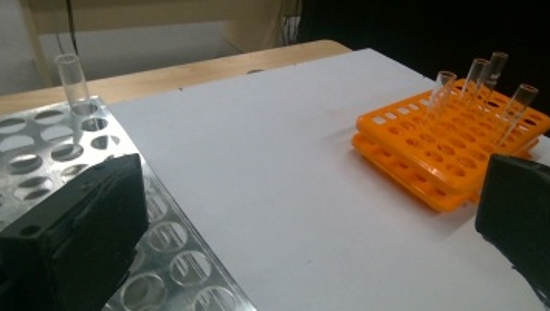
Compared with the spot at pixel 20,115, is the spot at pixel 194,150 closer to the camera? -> no
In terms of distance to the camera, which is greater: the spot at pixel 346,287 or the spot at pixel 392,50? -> spot at pixel 392,50
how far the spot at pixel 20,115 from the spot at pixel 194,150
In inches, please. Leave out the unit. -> 5.9
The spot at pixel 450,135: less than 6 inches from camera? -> no
